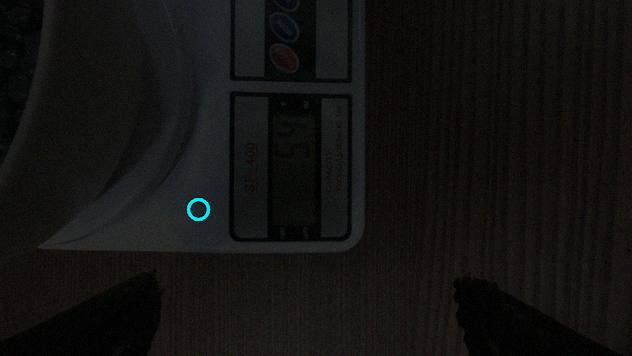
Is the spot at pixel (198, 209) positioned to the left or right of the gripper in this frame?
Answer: Left.
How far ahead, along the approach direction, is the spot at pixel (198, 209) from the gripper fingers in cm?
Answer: 5.4 cm.
